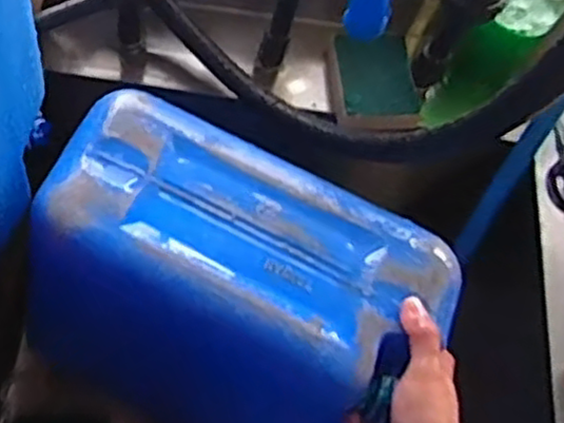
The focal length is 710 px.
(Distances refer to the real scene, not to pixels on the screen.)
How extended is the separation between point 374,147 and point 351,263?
0.348 feet

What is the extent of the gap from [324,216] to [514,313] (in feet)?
0.92

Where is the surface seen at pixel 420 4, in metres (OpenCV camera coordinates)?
(0.134, -0.213, 0.770)

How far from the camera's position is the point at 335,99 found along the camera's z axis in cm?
74.3

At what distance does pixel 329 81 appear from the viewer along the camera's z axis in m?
0.76

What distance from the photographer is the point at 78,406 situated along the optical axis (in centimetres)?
83.4

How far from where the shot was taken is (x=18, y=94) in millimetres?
488

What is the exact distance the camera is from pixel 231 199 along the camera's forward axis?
21.93 inches

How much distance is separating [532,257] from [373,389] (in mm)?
266

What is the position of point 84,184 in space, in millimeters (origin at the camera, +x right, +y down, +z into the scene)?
(-148, -20, 519)

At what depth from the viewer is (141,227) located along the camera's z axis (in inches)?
20.41

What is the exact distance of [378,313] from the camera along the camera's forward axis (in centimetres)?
55.0

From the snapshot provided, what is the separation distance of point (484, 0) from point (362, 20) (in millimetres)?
311

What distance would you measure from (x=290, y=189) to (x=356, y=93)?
196mm

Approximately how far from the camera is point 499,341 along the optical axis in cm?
78.1

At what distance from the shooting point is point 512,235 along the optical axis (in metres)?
0.76

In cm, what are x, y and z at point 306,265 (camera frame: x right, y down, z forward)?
(1.4, 3.9, 55.3)
